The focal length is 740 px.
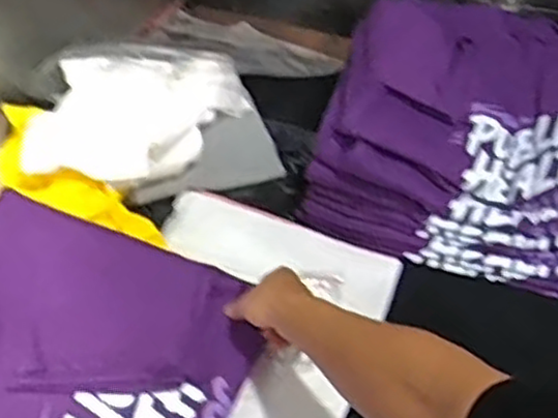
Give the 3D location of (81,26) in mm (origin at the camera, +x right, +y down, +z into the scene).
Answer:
(-312, -291, 1221)

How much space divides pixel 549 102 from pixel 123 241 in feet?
1.92

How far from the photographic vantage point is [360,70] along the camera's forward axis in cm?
92.5

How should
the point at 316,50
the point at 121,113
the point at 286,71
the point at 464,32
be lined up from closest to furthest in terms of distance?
the point at 121,113
the point at 464,32
the point at 286,71
the point at 316,50

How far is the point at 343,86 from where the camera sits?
3.046ft

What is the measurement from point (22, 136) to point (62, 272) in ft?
0.62

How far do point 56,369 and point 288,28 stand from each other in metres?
0.83

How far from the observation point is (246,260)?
3.178 ft

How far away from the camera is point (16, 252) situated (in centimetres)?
89.3

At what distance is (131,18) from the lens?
1.28m

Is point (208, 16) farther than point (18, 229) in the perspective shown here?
Yes

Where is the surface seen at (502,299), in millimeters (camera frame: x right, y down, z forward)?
(297, 121, 958)

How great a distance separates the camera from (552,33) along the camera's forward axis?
104.4cm

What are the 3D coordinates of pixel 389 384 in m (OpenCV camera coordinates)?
(0.083, 0.132, 0.546)

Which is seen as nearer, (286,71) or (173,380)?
(173,380)

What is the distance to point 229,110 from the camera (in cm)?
104.9

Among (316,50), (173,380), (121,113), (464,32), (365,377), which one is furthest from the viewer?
(316,50)

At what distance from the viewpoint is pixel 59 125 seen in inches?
36.07

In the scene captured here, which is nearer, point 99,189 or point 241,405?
point 241,405

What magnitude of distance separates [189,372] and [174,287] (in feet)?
0.34

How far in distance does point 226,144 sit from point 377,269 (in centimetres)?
27.4

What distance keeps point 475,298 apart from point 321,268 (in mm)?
216

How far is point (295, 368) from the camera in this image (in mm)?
856
